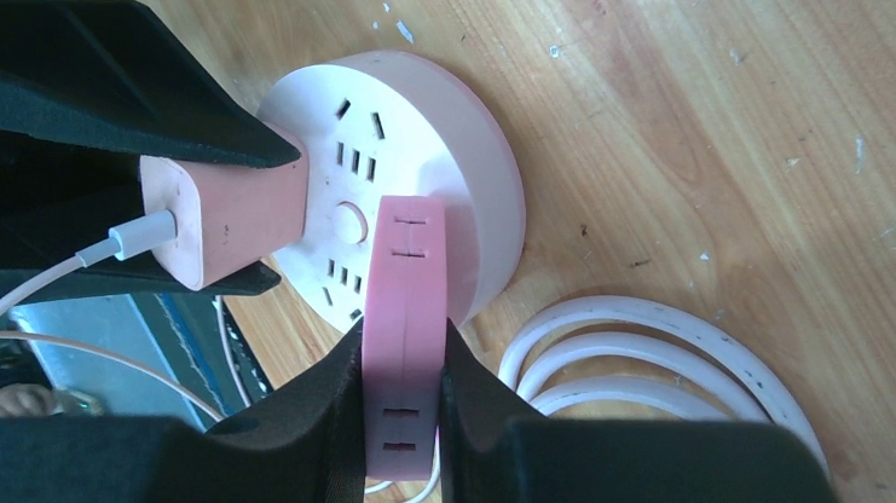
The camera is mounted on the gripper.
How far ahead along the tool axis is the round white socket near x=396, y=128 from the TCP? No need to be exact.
Close to 4 centimeters.
